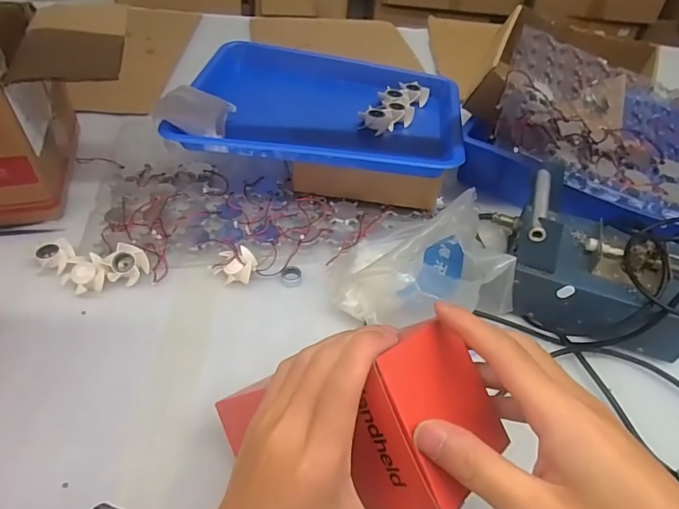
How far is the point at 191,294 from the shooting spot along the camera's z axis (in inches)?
19.53

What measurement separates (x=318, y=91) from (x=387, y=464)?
22.50 inches

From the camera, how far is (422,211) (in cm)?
59.0

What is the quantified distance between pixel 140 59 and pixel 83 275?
550 millimetres

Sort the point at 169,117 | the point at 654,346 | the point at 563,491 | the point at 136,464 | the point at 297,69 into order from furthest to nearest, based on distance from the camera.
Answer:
1. the point at 297,69
2. the point at 169,117
3. the point at 654,346
4. the point at 136,464
5. the point at 563,491

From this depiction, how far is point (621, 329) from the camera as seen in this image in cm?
45.9

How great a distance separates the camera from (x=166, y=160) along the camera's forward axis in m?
0.630

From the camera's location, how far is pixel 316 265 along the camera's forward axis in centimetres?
53.3

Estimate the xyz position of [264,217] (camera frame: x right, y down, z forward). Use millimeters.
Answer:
(-92, -45, 565)

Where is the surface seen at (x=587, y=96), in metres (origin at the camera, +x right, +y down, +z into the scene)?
(0.322, -0.205, 0.601)

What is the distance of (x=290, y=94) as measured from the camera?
68.3 cm

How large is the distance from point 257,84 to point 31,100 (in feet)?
0.926

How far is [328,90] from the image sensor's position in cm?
68.4

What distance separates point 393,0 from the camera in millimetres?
1759

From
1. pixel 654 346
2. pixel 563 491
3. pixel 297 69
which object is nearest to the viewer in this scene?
pixel 563 491

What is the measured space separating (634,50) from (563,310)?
640mm

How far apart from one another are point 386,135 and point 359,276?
205 millimetres

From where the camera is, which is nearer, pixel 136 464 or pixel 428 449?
pixel 428 449

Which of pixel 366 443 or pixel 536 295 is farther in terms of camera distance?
pixel 536 295

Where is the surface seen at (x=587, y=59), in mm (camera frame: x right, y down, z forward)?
(358, -281, 667)

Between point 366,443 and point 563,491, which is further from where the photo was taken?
point 366,443

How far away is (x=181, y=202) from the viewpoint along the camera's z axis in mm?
582

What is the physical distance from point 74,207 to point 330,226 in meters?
0.314
